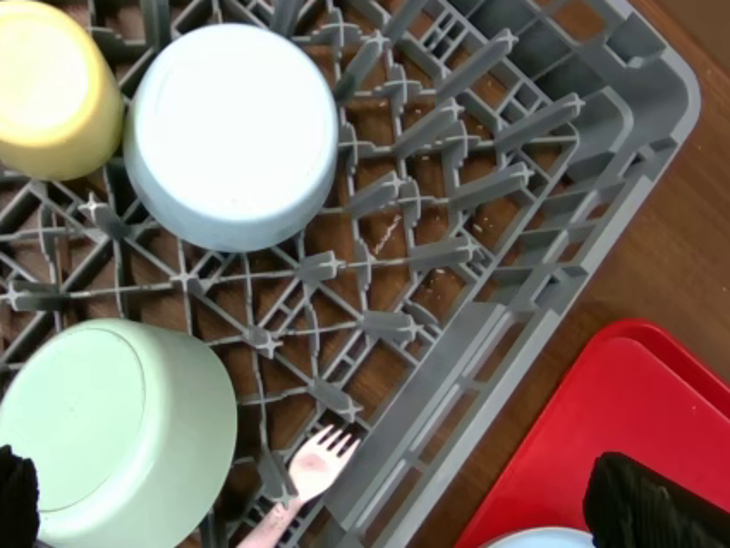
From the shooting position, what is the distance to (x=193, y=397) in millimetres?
238

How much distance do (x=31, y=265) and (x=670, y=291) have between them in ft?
1.48

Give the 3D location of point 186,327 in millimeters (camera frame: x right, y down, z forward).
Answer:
(-112, 33, 337)

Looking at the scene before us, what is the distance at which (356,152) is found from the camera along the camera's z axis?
13.99 inches

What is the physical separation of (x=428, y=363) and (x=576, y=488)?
15.7 centimetres

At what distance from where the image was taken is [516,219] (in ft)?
1.33

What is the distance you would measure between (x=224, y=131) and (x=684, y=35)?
1.293 feet

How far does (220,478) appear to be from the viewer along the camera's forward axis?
9.61 inches

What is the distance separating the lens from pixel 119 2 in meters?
0.34

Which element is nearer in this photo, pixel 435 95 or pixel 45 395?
pixel 45 395

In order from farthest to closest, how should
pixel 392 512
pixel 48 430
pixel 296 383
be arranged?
pixel 296 383
pixel 392 512
pixel 48 430

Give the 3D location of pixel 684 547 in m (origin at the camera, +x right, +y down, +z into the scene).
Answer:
(0.041, 0.035, 0.074)

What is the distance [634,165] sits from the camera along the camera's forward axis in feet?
1.12

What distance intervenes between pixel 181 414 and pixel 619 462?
0.18m

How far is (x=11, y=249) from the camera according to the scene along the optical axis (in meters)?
0.31

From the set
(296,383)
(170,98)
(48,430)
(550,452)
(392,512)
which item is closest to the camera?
(48,430)

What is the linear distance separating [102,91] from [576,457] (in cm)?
38.7

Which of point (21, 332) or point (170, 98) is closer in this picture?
point (170, 98)

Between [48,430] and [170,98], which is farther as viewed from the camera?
[170,98]

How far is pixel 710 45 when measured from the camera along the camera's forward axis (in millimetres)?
471

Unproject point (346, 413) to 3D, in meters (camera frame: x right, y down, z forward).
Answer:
(-0.011, 0.073, 0.292)

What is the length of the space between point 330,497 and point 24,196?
0.846ft

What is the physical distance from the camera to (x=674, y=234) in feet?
1.49
